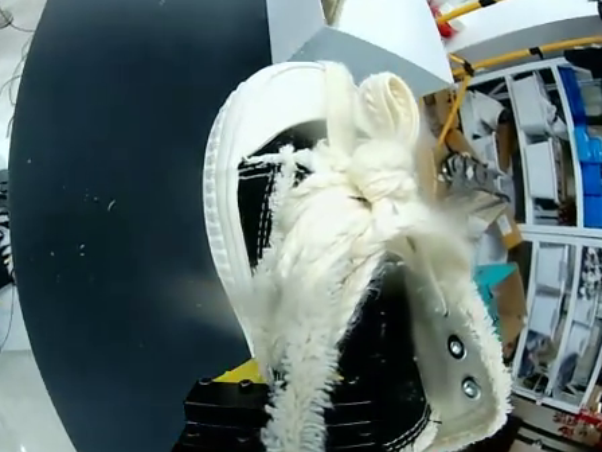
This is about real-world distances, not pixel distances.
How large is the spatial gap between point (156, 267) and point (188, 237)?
56mm

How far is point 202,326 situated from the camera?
1.125 feet

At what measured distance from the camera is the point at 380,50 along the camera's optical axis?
0.327 metres

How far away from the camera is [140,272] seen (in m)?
0.305

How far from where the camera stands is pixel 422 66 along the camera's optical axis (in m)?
0.369

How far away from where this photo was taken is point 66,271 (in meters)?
0.254

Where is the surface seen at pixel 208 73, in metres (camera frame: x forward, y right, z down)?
(0.347, -0.125, -0.219)

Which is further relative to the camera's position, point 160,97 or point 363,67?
point 363,67

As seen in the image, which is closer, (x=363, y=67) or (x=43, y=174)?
(x=43, y=174)

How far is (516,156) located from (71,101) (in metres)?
2.688

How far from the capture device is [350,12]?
0.309 m

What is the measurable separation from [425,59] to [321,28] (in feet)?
0.693

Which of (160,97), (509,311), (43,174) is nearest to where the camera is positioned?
(43,174)

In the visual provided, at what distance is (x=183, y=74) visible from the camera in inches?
12.94

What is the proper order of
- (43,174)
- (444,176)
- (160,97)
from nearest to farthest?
1. (43,174)
2. (160,97)
3. (444,176)

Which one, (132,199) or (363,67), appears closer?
(132,199)

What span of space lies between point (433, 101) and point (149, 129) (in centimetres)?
196.4

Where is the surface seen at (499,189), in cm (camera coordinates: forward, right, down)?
(170.9, 145.9, -30.5)

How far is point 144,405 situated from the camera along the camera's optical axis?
29.2 centimetres

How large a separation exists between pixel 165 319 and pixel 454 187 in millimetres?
1692

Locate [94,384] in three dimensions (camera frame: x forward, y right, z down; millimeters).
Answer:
(259, -273, 205)

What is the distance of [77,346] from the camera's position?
0.253 meters

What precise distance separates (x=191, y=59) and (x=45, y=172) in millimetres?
249
